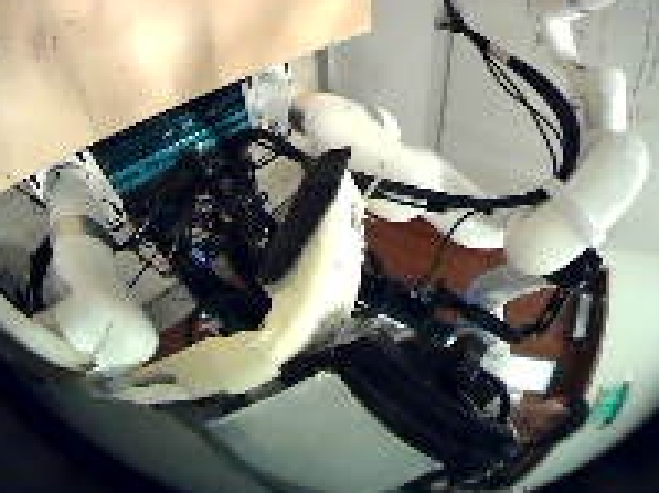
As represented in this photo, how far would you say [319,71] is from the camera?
4.391 feet

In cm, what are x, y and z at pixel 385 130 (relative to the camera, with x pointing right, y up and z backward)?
(8.0, 15.5, -33.0)

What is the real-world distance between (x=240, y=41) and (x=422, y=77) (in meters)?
0.993

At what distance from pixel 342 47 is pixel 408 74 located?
0.443m

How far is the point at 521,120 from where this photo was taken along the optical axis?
0.861 meters

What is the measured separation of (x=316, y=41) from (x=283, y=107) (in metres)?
0.196

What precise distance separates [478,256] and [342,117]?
4.771 feet

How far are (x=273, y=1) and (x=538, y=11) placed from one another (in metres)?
0.495

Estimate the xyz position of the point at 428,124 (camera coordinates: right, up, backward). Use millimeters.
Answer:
(531, 589, -1175)

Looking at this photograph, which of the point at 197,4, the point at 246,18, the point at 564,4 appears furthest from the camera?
the point at 246,18

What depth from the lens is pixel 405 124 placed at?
49.87 inches

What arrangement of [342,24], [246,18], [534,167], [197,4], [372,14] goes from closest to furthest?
[197,4], [246,18], [342,24], [372,14], [534,167]

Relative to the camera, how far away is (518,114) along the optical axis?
844 millimetres

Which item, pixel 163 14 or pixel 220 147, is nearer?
pixel 163 14

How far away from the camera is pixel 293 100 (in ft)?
1.414

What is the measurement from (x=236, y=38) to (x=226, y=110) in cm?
16.4

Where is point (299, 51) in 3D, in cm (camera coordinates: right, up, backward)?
(-7.8, 40.1, -43.0)

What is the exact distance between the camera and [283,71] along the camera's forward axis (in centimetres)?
47.5

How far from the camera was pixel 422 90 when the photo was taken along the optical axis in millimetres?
1031

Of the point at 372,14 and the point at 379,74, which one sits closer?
the point at 372,14

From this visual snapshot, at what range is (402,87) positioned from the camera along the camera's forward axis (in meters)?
1.085

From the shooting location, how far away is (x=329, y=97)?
0.396 meters
